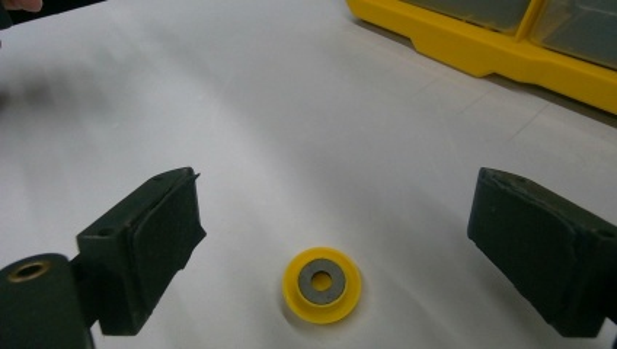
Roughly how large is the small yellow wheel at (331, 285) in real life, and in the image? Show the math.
True size: about 2.9 cm
Edge pixels: (283, 285), (360, 285)
Size in pixels = 360 - 283 = 77 px
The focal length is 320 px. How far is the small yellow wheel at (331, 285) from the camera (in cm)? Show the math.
Depth = focal length * true size / size in pixels = 320 * 2.9 / 77 = 12.1 cm
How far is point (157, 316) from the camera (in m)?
0.120
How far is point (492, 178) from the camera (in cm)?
8.9
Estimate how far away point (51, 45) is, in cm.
27.2
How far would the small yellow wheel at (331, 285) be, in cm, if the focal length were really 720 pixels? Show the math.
Depth = focal length * true size / size in pixels = 720 * 2.9 / 77 = 27.1 cm
